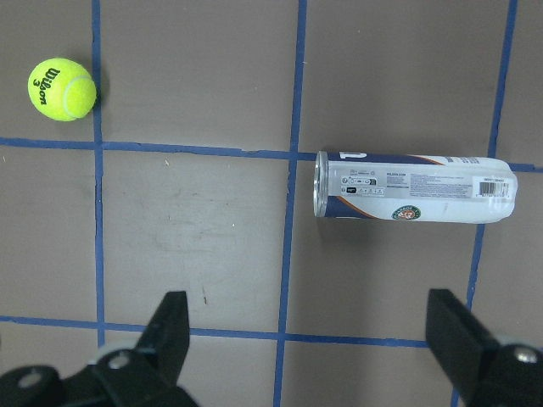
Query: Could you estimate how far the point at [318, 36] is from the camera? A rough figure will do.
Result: 0.46 m
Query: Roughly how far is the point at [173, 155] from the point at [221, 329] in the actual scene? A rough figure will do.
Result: 0.23 m
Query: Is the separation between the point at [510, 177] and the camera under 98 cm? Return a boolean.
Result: true
